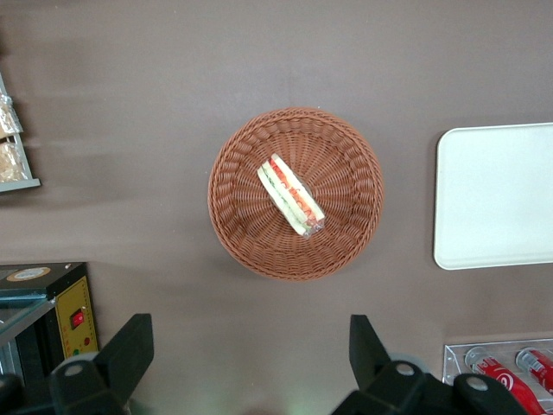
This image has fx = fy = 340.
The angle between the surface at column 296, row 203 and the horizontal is 42°.
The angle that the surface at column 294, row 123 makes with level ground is 65°.
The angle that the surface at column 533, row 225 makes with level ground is 0°.
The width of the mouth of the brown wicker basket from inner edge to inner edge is 272mm.
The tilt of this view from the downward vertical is 11°.
